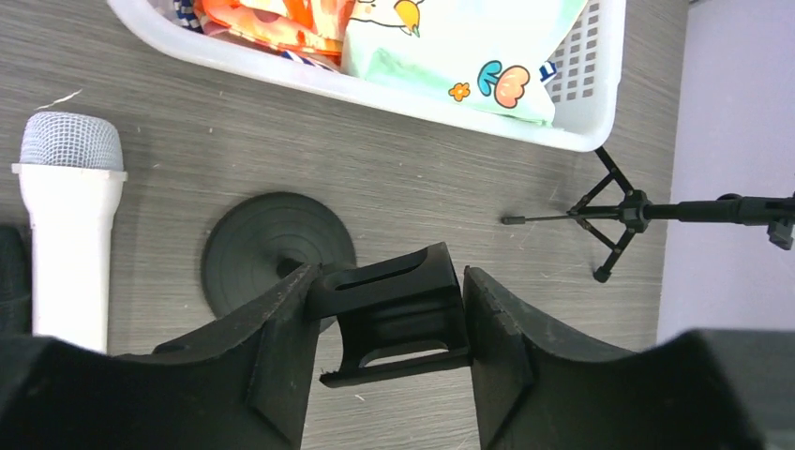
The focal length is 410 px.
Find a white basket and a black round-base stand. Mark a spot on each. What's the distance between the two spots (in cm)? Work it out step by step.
White basket: at (583, 88), depth ~ 33.9 cm
Black round-base stand: at (279, 232), depth ~ 29.5 cm
Difference across the image ~ 27.1 cm
Depth difference = 33.9 - 29.5 = 4.4 cm
Straight-line distance = sqrt(difference across the image**2 + depth difference**2) = sqrt(27.1**2 + 4.4**2) = 27.5 cm
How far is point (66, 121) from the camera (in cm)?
20.7
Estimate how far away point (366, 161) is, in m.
0.34
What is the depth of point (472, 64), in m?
0.31
